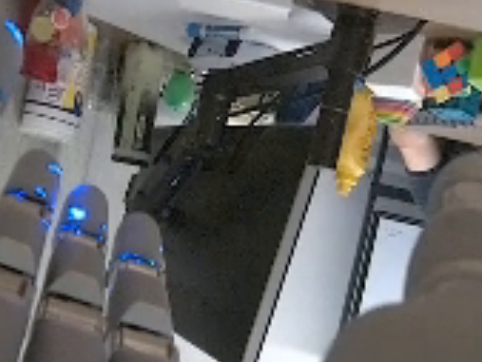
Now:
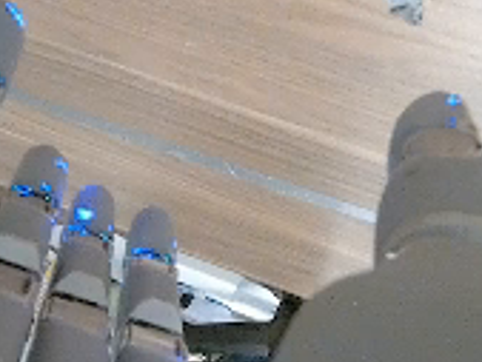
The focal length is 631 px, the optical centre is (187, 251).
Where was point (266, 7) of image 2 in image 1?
out of view
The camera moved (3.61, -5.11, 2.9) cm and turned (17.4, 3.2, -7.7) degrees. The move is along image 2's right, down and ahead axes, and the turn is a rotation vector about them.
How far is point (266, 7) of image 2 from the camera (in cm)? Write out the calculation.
Match in image 1: out of view, so can't triangulate
Depth by eye ≈ 29.4 cm
